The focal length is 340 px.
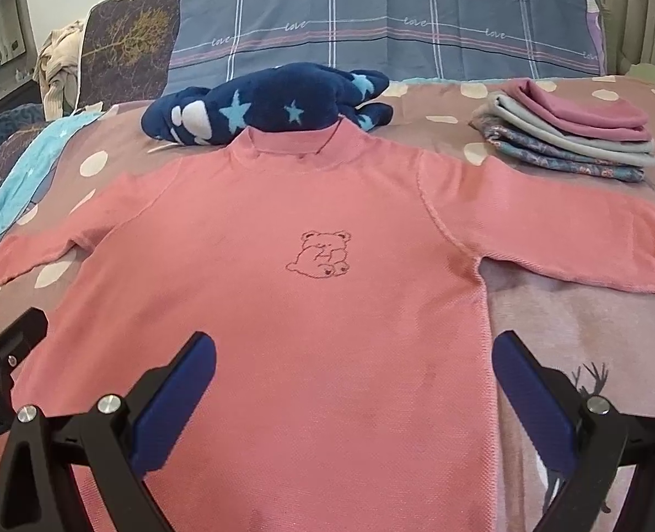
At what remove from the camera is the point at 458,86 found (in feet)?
2.283

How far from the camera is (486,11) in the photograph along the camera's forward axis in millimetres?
718

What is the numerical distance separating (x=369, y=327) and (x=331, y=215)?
0.124 metres

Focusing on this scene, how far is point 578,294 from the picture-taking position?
0.204m

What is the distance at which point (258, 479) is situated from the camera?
0.156 meters

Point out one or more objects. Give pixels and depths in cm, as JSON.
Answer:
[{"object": "bed", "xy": [628, 356], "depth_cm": 16.0}]

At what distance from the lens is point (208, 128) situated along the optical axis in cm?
42.0

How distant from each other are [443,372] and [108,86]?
1.330m

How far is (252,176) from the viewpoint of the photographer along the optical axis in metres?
0.362

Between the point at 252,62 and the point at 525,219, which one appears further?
the point at 252,62

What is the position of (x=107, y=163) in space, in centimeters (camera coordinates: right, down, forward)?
(-44.5, -19.1, 54.8)

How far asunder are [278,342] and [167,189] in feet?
0.856

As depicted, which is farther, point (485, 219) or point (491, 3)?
point (491, 3)

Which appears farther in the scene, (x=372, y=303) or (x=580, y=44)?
(x=580, y=44)

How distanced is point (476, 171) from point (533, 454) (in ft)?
0.877

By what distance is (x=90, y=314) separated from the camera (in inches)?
9.75

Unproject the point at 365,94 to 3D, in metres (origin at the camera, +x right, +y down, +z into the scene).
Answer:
(0.048, -0.229, 0.410)

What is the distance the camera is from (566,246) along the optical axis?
23.2 cm
